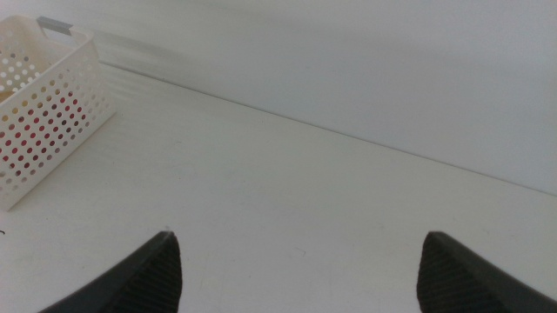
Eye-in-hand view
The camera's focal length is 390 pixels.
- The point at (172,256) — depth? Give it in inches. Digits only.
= 4
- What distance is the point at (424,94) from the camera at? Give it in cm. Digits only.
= 50
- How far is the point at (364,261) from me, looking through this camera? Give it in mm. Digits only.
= 474
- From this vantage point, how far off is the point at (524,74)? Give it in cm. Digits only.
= 43
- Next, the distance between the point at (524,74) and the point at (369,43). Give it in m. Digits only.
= 0.17
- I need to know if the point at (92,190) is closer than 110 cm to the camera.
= yes
